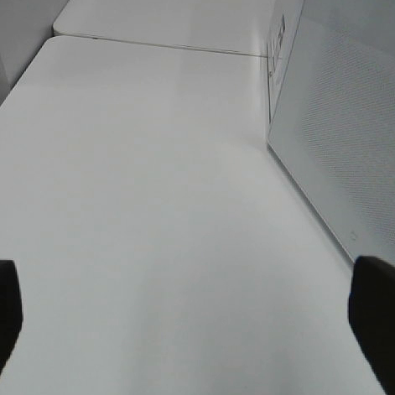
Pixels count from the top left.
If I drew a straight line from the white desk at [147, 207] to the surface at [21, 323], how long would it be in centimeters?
26 centimeters

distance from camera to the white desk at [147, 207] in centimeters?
38 centimeters

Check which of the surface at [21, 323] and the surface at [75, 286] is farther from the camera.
the surface at [75, 286]

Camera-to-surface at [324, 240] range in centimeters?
38 centimeters

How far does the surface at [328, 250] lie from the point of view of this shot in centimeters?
37 centimeters

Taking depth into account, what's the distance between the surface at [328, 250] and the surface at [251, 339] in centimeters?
11 centimeters

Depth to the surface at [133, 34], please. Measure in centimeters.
59 centimeters

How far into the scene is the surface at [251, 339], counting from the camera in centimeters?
31 centimeters

